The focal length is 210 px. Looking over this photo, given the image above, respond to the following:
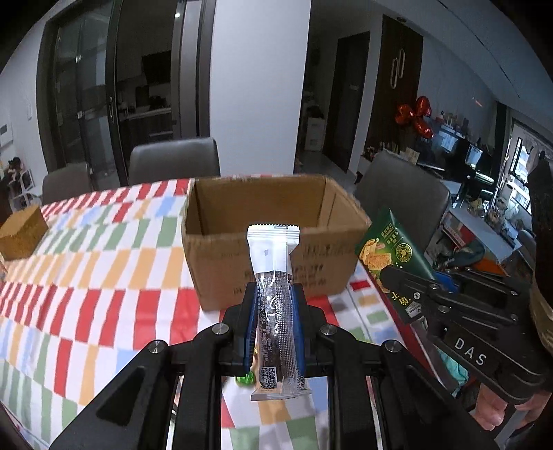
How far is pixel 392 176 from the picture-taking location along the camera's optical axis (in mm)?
695

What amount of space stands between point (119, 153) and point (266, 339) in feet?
5.793

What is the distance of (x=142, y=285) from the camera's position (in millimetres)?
324

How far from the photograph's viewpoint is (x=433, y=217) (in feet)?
1.821

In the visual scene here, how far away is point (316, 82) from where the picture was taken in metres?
3.087

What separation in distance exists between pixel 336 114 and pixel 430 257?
8.514 ft

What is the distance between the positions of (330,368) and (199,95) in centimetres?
144.0

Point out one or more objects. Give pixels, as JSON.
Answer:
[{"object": "cardboard box", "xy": [268, 218]}, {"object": "striped tablecloth", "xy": [86, 277]}, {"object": "clear-and-white snack bar", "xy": [275, 294]}]

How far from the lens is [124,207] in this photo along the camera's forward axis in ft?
1.674

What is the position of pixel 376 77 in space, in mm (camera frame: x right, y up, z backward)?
(1169, 1803, -1714)

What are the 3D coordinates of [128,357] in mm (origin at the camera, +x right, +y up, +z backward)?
(-214, -178, -220)

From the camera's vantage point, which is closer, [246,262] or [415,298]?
[415,298]

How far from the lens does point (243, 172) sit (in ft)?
4.844

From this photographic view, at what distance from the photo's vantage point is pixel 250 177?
33.2cm

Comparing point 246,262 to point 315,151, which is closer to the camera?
point 246,262

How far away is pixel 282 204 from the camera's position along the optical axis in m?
0.372

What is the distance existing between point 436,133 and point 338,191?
310.7 cm

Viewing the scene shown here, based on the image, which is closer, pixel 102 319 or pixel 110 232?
pixel 102 319
